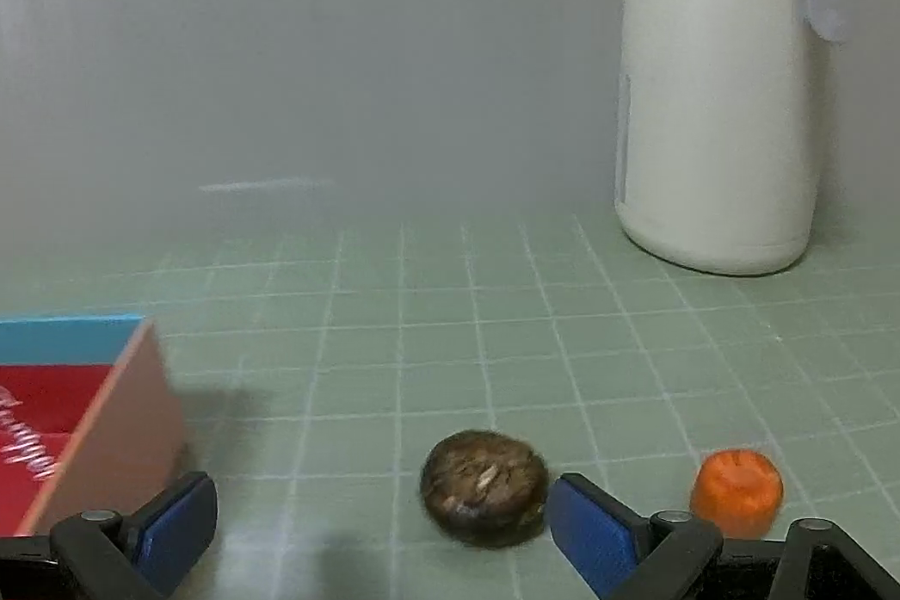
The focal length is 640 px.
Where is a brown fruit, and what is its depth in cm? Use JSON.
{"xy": [484, 500], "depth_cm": 18.7}
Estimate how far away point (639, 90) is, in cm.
31.8
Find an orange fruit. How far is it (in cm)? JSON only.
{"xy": [736, 491], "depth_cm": 17.2}
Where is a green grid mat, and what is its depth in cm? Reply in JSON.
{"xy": [644, 354], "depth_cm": 27.7}
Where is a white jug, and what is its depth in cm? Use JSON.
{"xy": [721, 78], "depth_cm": 27.4}
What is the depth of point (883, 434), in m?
0.21
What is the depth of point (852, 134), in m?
0.39
